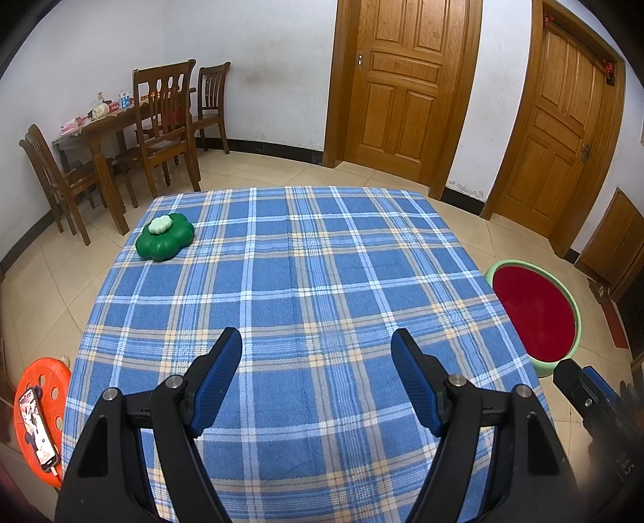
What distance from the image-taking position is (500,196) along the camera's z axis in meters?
1.436

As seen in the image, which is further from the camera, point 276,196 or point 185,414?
point 276,196

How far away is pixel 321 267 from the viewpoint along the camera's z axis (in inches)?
12.12

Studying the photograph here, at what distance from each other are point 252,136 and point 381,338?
223.3 centimetres

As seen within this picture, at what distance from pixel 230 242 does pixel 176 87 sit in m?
1.293

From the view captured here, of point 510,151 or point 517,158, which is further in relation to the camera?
point 517,158

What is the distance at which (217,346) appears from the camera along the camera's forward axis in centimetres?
9.3

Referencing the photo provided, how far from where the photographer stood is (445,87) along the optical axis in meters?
1.257

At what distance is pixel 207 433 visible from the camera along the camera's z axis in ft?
0.523

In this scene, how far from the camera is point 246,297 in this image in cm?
26.7

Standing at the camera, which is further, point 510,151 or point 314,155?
point 314,155

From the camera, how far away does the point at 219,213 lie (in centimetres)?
38.4

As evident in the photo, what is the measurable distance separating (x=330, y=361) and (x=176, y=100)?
1.517 meters

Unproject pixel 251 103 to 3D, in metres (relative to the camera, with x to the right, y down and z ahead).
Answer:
(-0.579, -1.402, 1.744)

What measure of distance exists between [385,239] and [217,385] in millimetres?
321

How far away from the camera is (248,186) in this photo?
63.32 inches

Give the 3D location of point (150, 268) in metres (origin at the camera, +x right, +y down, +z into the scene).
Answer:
(-0.232, 0.003, 0.284)
